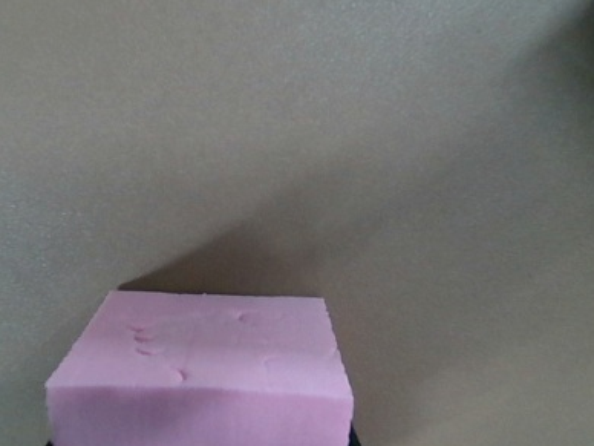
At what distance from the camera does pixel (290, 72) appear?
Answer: About 16.3cm.
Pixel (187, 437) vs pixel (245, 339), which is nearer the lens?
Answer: Pixel (187, 437).
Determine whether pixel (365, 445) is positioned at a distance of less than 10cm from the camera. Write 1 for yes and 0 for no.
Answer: 0
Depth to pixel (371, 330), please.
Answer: About 18.1cm.
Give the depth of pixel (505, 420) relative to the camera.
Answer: About 18.9cm.
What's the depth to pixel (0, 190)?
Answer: About 16.5cm.
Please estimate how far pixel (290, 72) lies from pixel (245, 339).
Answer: About 7.3cm.
